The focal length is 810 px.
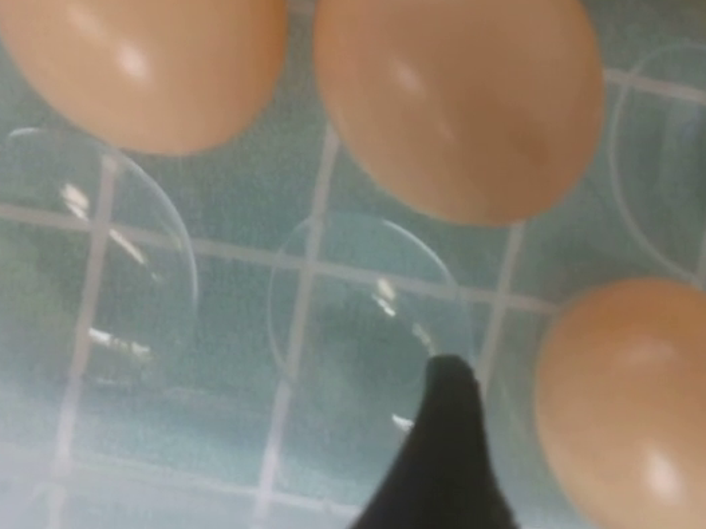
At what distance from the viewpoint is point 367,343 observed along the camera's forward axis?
166 mm

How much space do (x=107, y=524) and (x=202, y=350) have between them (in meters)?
0.042

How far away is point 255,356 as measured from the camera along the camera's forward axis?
0.541 feet

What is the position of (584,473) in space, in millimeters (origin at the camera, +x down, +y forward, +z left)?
(37, 145, -41)

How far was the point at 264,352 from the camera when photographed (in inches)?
6.49

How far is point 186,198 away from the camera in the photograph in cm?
16.0

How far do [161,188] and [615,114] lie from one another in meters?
0.092

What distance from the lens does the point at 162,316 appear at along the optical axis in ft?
0.533

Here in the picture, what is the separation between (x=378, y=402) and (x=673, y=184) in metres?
0.076

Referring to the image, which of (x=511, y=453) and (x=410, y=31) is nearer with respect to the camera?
(x=410, y=31)

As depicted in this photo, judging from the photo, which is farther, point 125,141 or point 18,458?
point 18,458

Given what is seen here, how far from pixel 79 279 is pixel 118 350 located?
16 mm

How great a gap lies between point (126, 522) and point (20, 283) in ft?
0.177

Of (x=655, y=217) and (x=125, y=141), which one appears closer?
(x=125, y=141)

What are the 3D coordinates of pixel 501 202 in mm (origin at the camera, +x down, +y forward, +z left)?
(-10, 132, -24)

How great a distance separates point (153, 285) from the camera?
0.530ft

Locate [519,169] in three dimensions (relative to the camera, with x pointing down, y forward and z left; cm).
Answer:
(-1.5, 12.9, -2.7)

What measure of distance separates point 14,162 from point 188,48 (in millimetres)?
54

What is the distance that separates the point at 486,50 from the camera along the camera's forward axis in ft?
0.406

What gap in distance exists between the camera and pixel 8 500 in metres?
0.168

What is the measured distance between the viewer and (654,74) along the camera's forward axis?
0.163 meters
